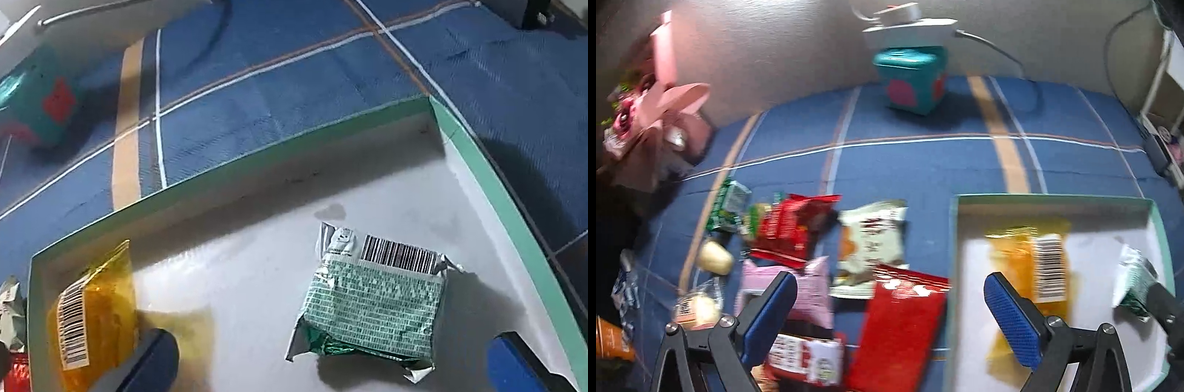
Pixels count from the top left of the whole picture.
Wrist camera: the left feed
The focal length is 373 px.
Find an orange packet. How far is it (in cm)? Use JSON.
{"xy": [96, 311], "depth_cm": 15.6}
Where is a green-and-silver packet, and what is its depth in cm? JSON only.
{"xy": [372, 306], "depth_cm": 15.6}
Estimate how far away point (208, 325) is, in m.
0.193
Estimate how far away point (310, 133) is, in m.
0.206
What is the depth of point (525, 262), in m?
0.164
